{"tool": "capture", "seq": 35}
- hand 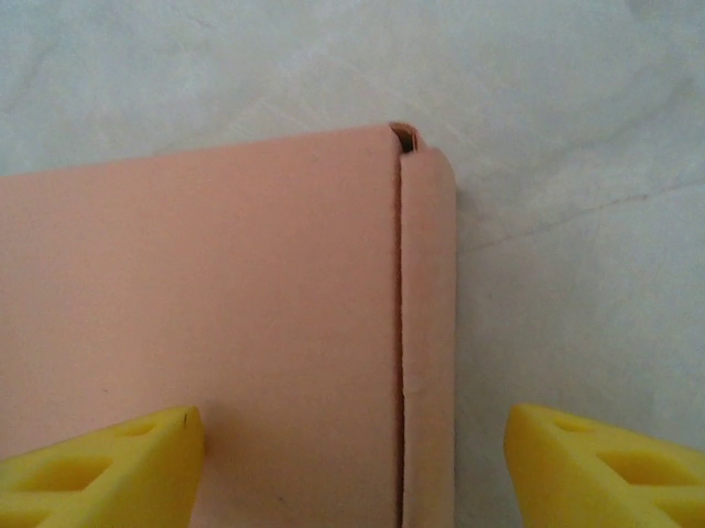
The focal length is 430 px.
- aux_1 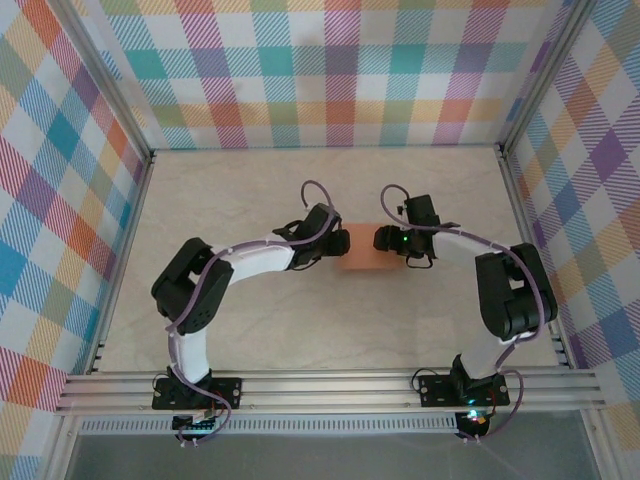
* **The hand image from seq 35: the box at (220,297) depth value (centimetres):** 9.5
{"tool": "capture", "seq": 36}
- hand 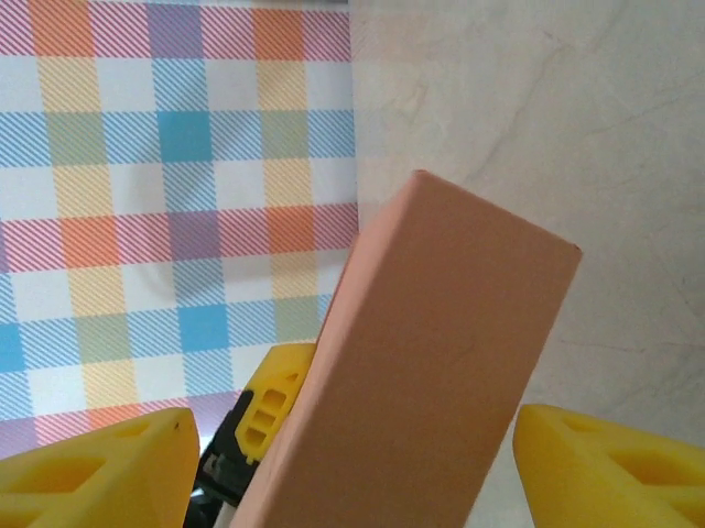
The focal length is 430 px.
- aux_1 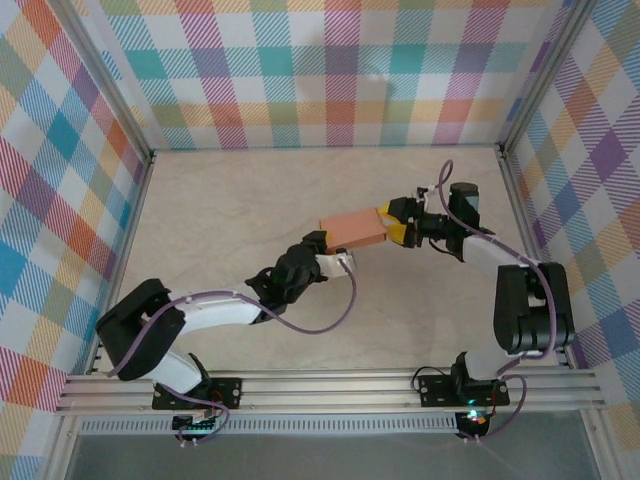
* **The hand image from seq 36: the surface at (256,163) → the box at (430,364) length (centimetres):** 75.4
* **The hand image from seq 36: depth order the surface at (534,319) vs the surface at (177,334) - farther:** surface at (177,334)
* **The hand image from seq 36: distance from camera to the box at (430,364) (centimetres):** 9.0
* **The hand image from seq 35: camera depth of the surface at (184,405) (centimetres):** 9.7
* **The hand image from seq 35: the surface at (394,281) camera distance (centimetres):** 8.1
